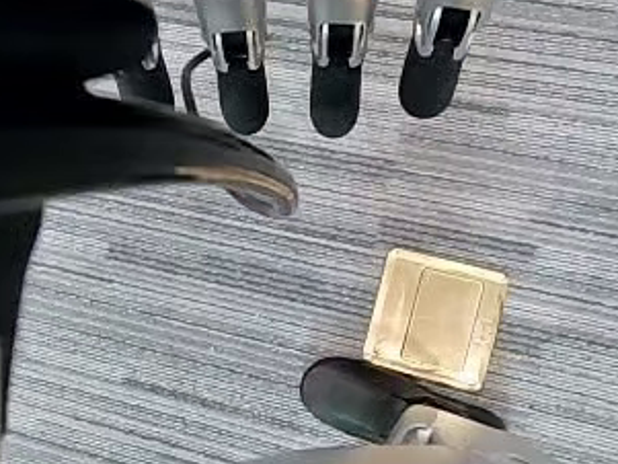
- depth reading for pixel (x=362, y=366) (meters): 0.55
- pixel (x=600, y=155) distance from lens (meters): 0.57
- distance camera to pixel (x=543, y=103) (meters): 0.58
- camera range to pixel (x=54, y=423) (meters): 0.58
- pixel (x=189, y=333) distance to camera (meters): 0.58
- sensor-to-pixel (x=403, y=140) distance (meters): 0.59
- pixel (x=31, y=378) distance to camera (meters): 0.59
- Euclidean distance pixel (x=54, y=423) to pixel (x=543, y=103) (meters): 0.53
